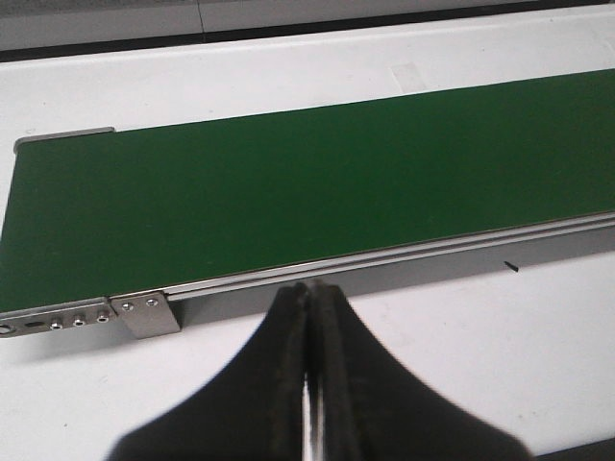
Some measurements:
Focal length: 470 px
[request] Is the distance from the camera to the point at column 546, row 417 greater than the distance to the point at column 248, row 106?
[reply] no
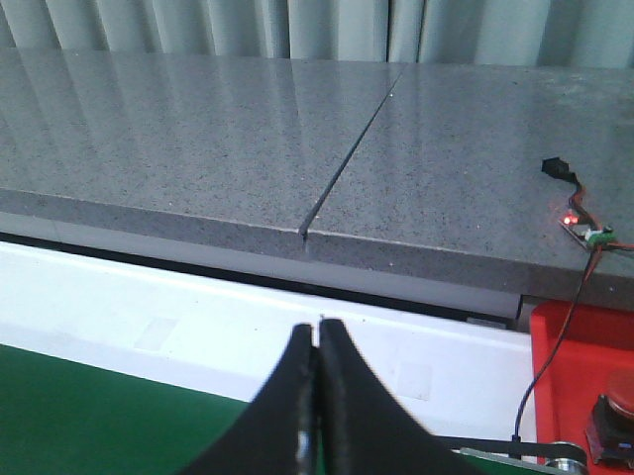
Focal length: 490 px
[request] Is the distance from the camera to the point at column 500, row 45 greater than the distance to the point at column 107, row 193?
[reply] yes
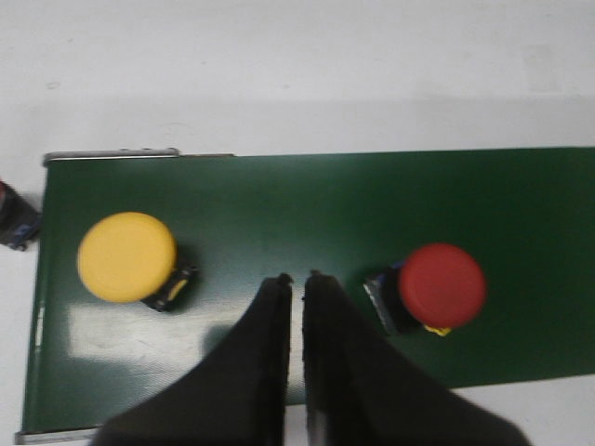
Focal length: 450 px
[request] Is the distance from the camera to the point at column 50, row 70 greater than the distance to the point at column 509, row 374?
[reply] yes
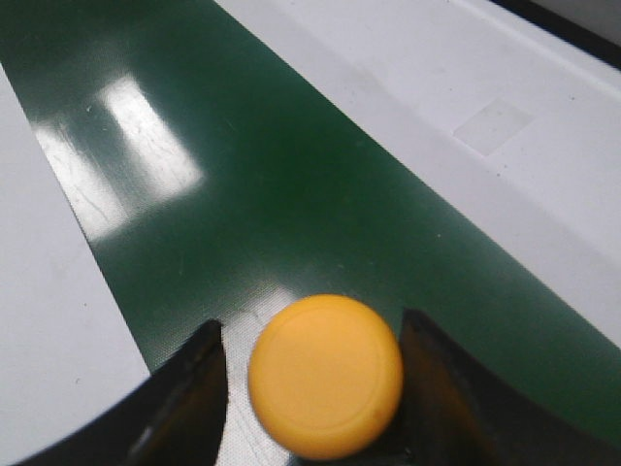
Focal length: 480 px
[request] Is the distance from the camera to the point at column 428, row 62 greater than the distance to the point at column 79, row 387?
[reply] yes
